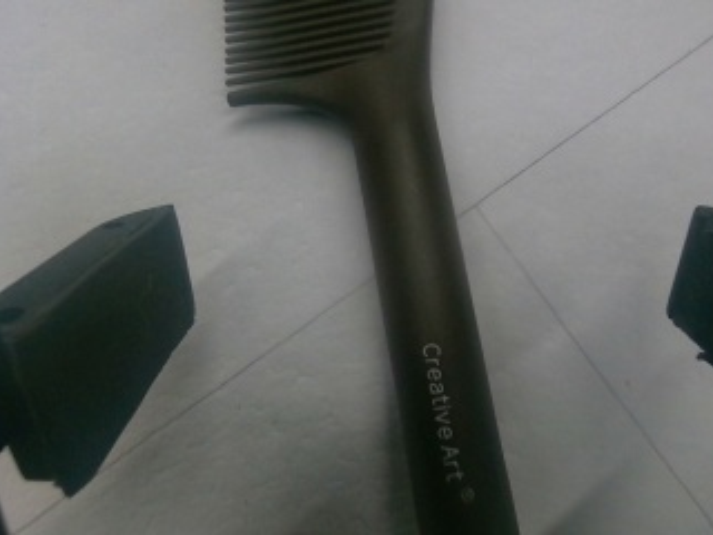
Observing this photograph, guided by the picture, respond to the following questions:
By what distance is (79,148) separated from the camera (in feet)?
0.384

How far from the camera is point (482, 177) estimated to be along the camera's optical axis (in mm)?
112

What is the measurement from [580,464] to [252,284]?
0.275 feet

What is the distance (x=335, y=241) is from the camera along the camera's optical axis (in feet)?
0.367

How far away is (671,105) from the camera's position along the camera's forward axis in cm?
11.2

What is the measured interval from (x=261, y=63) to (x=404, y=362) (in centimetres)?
7.4

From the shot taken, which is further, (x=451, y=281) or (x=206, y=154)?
(x=206, y=154)

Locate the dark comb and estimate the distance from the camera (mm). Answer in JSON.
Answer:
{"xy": [417, 257], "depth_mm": 96}

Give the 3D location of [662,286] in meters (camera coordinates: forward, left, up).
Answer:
(0.107, -0.072, -0.004)

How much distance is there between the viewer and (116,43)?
0.392 feet

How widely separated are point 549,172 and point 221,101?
0.079 meters

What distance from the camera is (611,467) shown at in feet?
0.339

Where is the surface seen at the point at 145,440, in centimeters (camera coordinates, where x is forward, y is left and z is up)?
(10.9, 4.5, -3.8)

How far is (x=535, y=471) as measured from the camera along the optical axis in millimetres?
104

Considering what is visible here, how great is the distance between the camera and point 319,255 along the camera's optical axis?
112 millimetres

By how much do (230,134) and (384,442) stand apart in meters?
0.079
